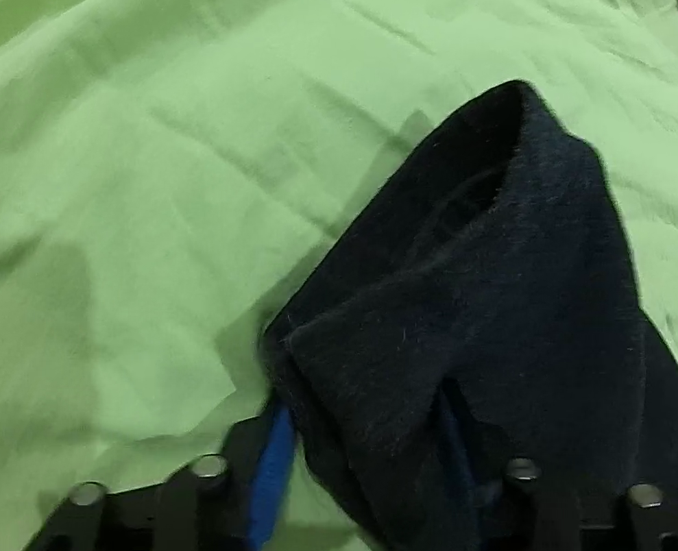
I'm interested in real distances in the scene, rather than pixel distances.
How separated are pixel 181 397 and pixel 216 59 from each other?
0.112m

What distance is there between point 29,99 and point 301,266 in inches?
4.25

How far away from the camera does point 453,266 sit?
106 mm

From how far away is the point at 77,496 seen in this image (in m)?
0.066

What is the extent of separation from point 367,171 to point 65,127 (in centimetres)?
10.5

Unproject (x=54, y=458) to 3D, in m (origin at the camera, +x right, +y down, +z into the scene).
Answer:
(-0.086, 0.054, 0.097)

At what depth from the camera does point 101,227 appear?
11.2 centimetres

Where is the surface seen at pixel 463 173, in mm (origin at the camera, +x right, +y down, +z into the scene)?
(42, -35, 138)

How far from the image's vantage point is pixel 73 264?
10.8 centimetres

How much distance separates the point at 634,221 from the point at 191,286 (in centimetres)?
22.0

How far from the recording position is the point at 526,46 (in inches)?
7.36

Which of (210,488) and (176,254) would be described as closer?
(210,488)

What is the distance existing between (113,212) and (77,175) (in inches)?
0.71

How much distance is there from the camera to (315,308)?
125 mm

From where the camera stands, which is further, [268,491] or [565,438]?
[565,438]

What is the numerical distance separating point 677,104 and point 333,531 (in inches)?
13.95

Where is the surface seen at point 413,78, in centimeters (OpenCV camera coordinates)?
(2.9, -8.0, 15.6)

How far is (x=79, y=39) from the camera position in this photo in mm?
104

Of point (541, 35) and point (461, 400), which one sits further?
point (541, 35)

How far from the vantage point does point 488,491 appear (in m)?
0.073

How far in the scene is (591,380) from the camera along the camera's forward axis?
120 mm

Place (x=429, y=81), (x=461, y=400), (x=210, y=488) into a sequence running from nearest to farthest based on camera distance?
1. (x=210, y=488)
2. (x=461, y=400)
3. (x=429, y=81)

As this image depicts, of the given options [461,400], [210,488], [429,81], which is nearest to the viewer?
[210,488]
